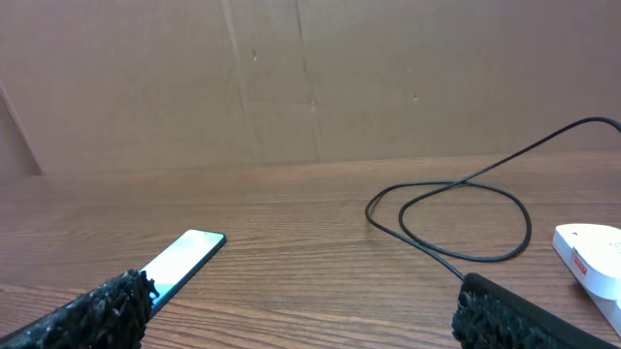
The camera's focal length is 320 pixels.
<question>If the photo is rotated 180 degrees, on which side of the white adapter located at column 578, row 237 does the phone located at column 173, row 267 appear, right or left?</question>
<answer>right</answer>
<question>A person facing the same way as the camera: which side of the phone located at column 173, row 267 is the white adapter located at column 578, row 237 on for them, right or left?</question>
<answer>right</answer>
